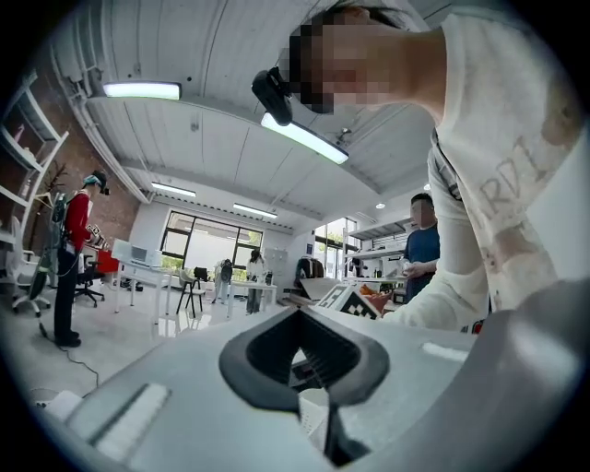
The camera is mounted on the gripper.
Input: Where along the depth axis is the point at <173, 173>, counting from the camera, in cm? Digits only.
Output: 234.3
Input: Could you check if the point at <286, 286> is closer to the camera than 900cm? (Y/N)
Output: Y.
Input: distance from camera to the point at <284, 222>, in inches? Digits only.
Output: 208.7
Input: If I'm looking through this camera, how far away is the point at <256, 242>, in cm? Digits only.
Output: 525.3
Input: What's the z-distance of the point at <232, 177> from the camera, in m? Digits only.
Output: 2.773
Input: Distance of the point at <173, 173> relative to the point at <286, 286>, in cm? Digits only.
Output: 502.6
